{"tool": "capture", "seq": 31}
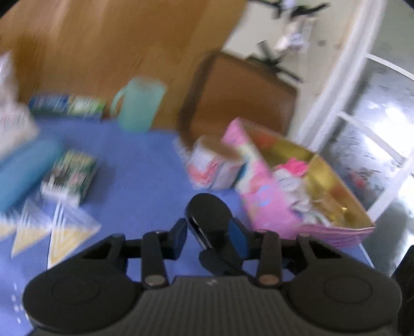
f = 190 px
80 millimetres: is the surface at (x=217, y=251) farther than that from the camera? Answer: yep
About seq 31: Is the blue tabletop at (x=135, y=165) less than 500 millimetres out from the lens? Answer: yep
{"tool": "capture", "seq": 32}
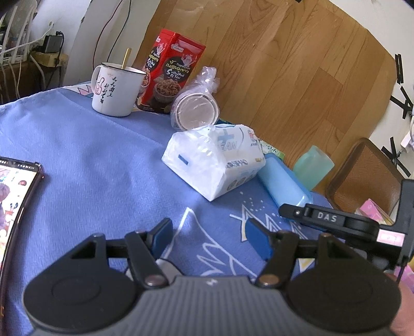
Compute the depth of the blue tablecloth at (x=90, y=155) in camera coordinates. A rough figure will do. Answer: 188 millimetres
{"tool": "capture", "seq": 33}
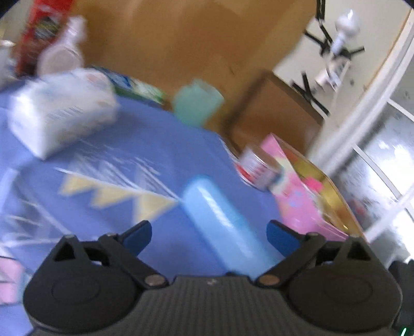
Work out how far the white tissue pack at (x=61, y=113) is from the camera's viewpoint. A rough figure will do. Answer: 156 millimetres
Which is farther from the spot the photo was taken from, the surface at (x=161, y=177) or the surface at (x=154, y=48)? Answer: the surface at (x=154, y=48)
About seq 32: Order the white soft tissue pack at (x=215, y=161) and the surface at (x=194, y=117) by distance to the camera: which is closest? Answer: the white soft tissue pack at (x=215, y=161)
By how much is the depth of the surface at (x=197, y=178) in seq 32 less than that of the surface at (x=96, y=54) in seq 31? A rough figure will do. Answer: 96 millimetres
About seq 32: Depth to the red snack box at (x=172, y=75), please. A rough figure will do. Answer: 375 millimetres
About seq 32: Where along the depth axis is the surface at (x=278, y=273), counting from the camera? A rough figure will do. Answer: 62 millimetres
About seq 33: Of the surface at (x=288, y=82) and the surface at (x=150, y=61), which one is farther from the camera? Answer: the surface at (x=288, y=82)
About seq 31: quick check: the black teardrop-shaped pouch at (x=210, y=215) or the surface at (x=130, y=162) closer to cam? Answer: the black teardrop-shaped pouch at (x=210, y=215)
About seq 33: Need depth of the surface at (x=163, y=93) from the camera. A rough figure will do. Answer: 433 millimetres
